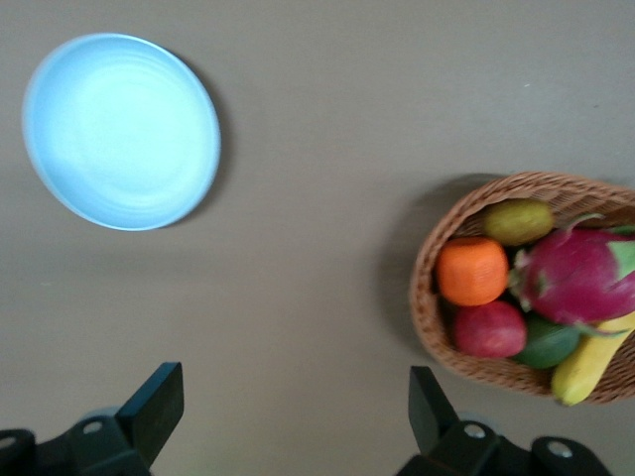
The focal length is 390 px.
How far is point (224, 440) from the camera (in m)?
0.525
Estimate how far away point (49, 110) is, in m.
0.401
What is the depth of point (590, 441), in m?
0.535
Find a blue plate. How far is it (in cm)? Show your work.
Position in the image: (122, 134)
Endpoints: (23, 131), (218, 131)
Apparent span = 218 − 23 = 195 px
Real span ≈ 20.1 cm
Depth = focal length × real span / apparent span = 390 × 20.1 / 195 = 40.2 cm
